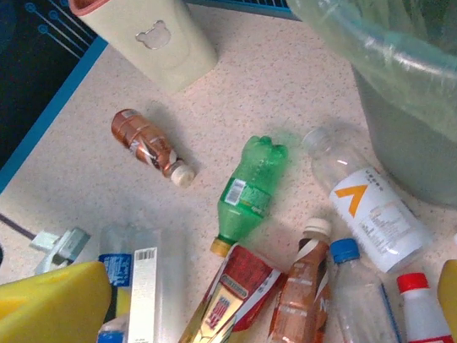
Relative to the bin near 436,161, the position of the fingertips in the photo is lower.
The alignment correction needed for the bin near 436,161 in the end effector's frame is 0.13 m to the right and 0.05 m down.
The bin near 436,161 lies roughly 0.22 m from the fingertips.
